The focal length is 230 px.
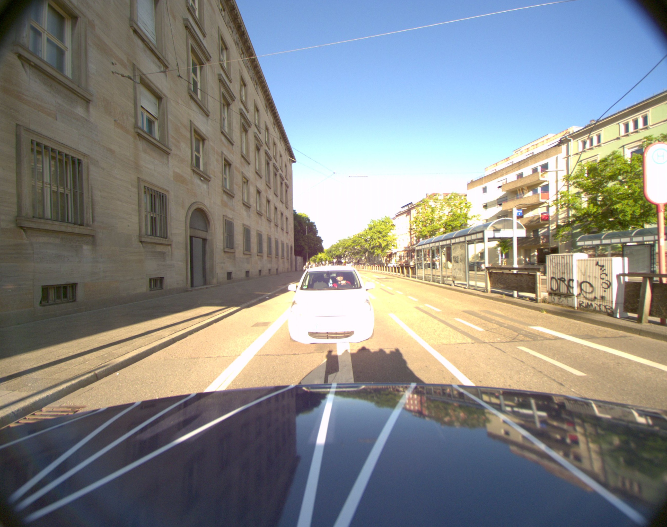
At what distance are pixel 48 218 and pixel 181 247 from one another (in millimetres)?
5019

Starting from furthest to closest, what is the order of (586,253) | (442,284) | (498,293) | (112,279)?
(586,253) > (442,284) > (498,293) > (112,279)

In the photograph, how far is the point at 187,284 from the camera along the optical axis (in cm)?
1158

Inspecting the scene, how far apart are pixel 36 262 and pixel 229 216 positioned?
11.2 meters

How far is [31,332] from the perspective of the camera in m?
5.42

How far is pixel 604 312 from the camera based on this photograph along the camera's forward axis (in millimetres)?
5411

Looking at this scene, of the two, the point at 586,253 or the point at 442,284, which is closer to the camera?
the point at 442,284

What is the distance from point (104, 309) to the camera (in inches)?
295

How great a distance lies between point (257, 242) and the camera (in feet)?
72.2

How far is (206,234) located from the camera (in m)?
14.0

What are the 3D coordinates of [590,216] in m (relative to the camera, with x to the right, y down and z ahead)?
(23.85, -4.58, 21.79)

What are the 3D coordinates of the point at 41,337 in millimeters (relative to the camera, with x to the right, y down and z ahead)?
(-6411, 1551, 5119)

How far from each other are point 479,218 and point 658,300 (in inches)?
1561

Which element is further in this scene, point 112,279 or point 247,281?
point 247,281

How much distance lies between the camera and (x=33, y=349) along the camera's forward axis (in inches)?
177

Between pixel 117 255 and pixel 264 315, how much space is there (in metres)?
5.43

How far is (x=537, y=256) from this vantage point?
3187 centimetres

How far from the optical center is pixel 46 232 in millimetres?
5970

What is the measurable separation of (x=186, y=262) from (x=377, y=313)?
970cm

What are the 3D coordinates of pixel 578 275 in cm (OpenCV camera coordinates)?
(618, 25, 594)

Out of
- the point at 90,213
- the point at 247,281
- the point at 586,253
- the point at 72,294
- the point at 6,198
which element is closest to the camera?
the point at 6,198

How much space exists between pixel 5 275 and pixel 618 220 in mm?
36019

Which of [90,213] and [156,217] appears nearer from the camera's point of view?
[90,213]
